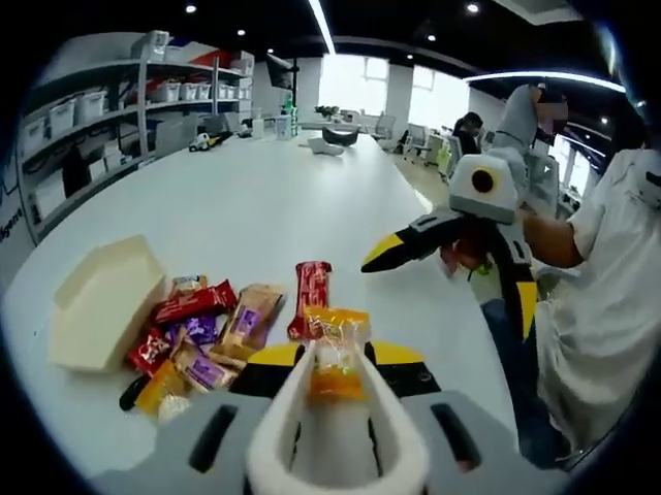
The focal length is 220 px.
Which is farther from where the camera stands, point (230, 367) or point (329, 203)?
point (329, 203)

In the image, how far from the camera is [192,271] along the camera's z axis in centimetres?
21.0

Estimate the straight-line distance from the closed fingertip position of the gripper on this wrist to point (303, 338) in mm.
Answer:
38

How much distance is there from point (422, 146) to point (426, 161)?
0.344m

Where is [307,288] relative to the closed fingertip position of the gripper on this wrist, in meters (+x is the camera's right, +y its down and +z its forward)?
(-0.021, -0.015, 0.063)

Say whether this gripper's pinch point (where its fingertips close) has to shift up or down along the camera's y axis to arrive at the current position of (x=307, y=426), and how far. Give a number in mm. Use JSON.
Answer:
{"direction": "down", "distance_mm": 64}

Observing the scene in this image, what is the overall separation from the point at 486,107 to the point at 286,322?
6651 mm

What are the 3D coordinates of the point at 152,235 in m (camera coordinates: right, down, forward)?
(-0.293, -0.020, 0.259)

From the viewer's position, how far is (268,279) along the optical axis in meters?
0.213

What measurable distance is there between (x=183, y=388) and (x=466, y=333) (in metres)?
0.237

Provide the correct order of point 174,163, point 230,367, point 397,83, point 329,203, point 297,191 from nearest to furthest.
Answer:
point 230,367 → point 329,203 → point 297,191 → point 174,163 → point 397,83

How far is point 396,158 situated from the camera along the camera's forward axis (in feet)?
14.840

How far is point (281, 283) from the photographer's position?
0.211 m

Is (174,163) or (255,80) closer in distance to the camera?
(174,163)

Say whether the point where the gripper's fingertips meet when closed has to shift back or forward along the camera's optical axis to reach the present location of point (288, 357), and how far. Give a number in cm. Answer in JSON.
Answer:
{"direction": "back", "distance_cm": 3.5}

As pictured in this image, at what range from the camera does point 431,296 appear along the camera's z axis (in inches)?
8.20

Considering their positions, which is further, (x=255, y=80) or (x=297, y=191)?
(x=255, y=80)

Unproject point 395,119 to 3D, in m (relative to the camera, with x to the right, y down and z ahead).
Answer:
(1.378, -2.925, 4.193)

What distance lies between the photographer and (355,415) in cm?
11.3

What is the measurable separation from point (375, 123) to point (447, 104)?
6.705 ft

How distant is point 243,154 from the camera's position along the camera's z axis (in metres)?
0.730

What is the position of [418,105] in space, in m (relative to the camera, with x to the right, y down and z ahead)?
(2.102, -3.542, 4.285)

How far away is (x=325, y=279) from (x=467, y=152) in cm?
201.9

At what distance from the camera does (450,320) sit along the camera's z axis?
0.599ft

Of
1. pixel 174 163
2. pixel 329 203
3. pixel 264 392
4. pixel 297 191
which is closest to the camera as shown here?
pixel 264 392

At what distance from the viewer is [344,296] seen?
20.4 centimetres

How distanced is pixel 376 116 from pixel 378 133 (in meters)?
0.730
